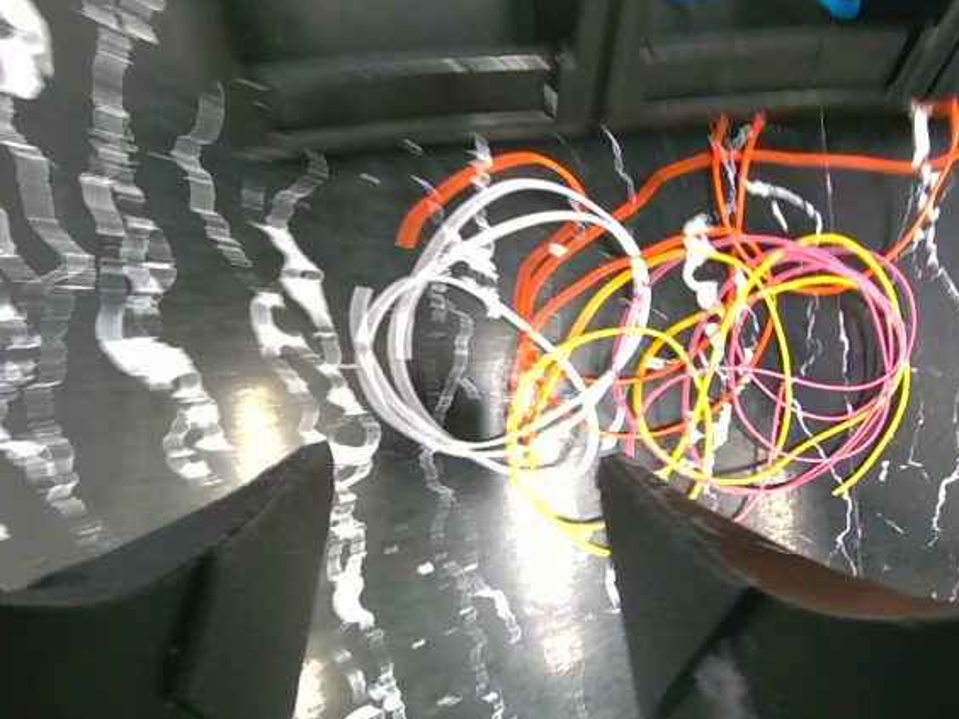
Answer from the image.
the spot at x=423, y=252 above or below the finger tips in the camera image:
Above
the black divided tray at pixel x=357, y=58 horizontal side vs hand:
Left
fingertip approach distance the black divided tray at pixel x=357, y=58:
12.5 cm
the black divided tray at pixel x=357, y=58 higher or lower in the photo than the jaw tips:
Higher
